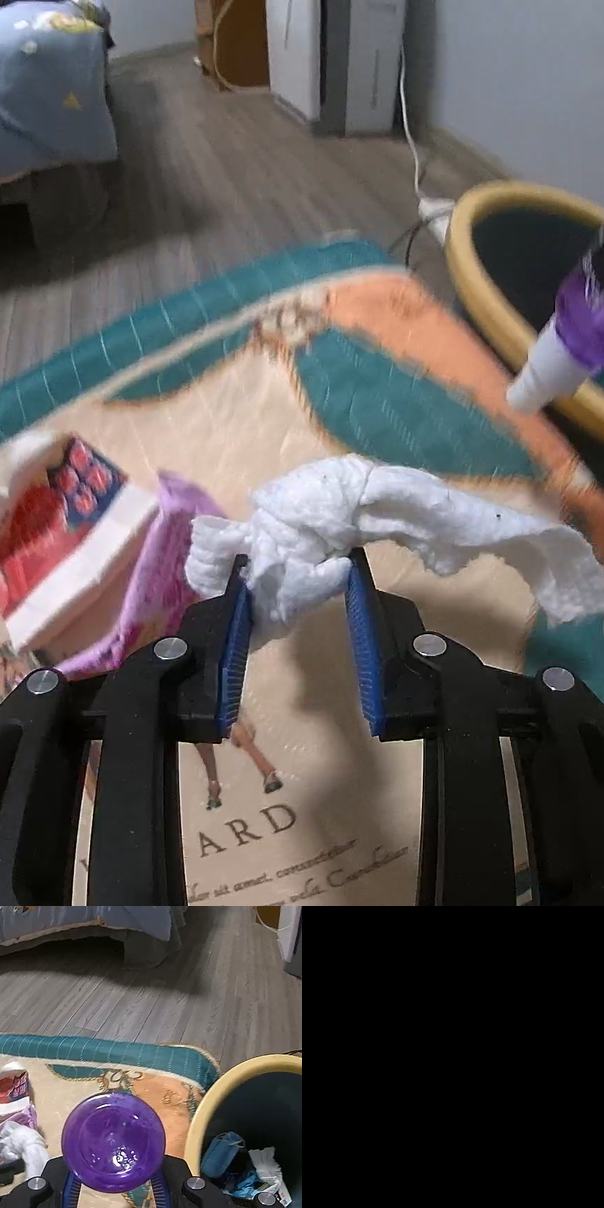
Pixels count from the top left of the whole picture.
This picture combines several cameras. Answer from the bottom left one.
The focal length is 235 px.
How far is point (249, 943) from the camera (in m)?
0.898
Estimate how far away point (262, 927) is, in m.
1.017
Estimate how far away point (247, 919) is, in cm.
109.7
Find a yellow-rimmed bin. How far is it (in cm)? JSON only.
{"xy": [200, 1124], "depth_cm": 21.4}
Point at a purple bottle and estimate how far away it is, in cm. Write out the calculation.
Position in the image: (113, 1141)
Endpoints: (76, 1105), (149, 1178)
Apparent size = sqrt((149 - 76)^2 + (1178 - 1105)^2) = 103 px
Physical size ≈ 3.6 cm
Distance = focal length * physical size / apparent size = 235 * 3.6 / 103 = 8.2 cm
